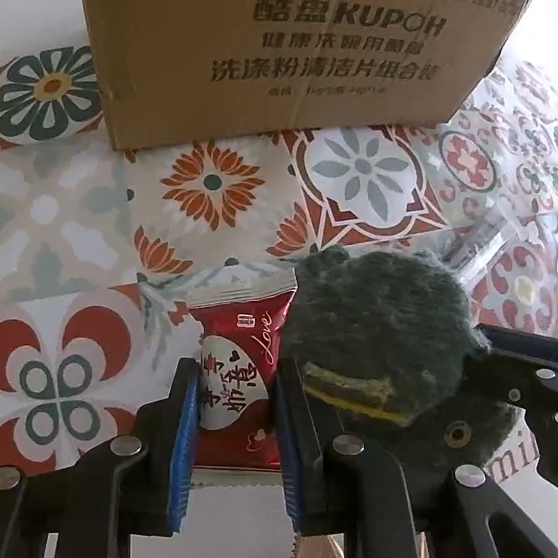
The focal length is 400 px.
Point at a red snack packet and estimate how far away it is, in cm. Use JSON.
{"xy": [241, 318], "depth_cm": 11.3}
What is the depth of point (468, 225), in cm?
22.7
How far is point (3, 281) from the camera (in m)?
0.183
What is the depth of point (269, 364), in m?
0.111
